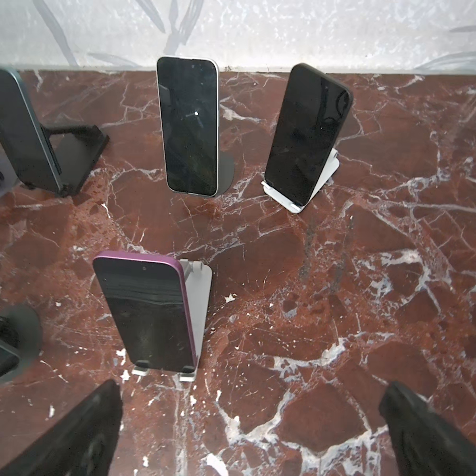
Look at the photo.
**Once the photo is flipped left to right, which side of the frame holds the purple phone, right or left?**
Right

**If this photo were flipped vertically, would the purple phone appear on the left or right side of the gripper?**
Left

